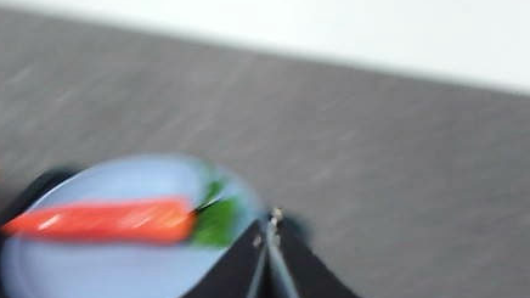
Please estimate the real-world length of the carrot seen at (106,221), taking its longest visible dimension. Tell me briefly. 14.1 cm.
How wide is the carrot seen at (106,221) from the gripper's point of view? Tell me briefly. Probably around 3.3 cm.
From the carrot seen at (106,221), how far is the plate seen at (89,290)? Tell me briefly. About 5.2 cm, straight-line.
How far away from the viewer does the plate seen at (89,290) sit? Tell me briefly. About 42.3 cm.
